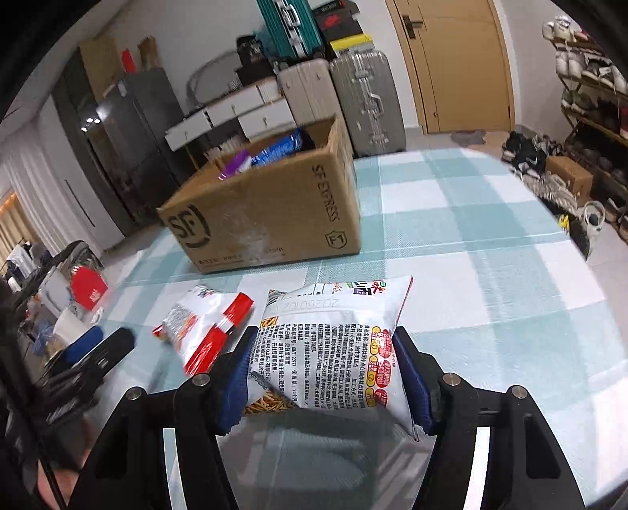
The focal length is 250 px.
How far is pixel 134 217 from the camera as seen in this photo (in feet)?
6.978

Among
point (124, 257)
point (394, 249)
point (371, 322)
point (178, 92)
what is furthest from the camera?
point (124, 257)

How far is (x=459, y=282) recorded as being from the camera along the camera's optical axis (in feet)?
0.554

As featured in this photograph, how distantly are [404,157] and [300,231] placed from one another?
26.3cm

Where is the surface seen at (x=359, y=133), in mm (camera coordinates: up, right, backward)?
(770, 276, -1409)

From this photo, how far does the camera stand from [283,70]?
1.215 metres

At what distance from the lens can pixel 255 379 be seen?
0.092m

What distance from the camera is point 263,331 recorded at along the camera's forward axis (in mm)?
105

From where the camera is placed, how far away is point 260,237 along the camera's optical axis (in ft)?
0.758

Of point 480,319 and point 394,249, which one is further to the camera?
point 394,249

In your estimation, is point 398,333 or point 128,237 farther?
point 128,237

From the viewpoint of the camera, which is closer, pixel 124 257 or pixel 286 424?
pixel 286 424

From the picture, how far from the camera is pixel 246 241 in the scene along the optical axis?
0.238 meters

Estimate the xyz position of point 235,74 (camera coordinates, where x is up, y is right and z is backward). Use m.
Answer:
(1.470, -0.646, -1.534)

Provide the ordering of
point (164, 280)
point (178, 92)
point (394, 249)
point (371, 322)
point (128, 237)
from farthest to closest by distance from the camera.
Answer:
point (128, 237), point (178, 92), point (164, 280), point (394, 249), point (371, 322)

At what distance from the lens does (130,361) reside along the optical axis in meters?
0.219

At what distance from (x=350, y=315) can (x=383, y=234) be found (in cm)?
15.4

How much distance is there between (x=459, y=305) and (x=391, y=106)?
4.889ft

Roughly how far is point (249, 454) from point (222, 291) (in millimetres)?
177

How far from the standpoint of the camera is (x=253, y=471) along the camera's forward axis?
0.355 feet

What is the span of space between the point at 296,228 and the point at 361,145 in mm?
1455

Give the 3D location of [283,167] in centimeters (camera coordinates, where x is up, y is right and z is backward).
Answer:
(6.6, -2.3, -17.7)

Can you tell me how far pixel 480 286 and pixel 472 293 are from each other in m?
0.011
